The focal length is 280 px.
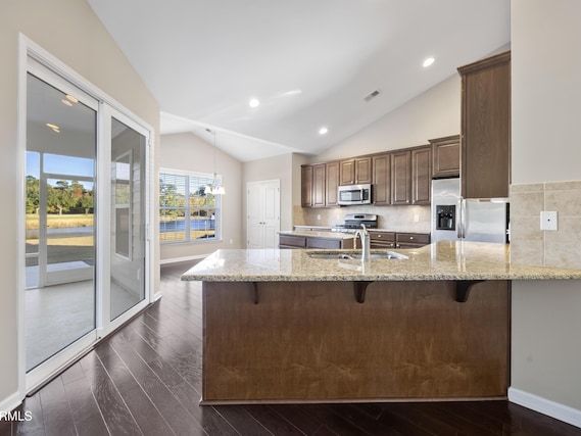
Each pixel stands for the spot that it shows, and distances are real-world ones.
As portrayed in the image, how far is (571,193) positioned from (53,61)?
11.1 ft

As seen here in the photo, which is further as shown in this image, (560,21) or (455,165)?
(455,165)

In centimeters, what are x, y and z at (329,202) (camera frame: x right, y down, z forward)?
(86, -35, 632)

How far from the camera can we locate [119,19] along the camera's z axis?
242 cm

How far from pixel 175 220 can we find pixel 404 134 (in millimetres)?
5467

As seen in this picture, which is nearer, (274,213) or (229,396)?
(229,396)

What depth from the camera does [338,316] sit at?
1.78 m

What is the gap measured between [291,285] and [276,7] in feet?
8.29

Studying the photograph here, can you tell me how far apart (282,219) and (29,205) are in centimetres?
522

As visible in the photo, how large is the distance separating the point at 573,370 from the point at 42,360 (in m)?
3.42

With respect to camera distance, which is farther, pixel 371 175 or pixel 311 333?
pixel 371 175

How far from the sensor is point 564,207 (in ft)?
5.41

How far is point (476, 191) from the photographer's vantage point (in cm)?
212

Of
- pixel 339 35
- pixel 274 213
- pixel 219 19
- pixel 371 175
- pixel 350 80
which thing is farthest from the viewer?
pixel 274 213

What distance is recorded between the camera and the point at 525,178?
177 centimetres

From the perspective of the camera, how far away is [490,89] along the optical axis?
2.07 meters

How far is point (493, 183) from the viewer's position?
2.06 m

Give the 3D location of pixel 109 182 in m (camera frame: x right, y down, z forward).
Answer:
(-1.75, -0.34, 2.58)

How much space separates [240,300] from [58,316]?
1.95 metres

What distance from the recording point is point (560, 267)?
5.39 ft

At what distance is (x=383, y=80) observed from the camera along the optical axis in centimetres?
452

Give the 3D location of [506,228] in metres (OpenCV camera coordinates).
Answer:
(2.83, 0.14, 3.78)

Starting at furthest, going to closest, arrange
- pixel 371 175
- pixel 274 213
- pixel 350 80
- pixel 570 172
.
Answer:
pixel 274 213, pixel 371 175, pixel 350 80, pixel 570 172
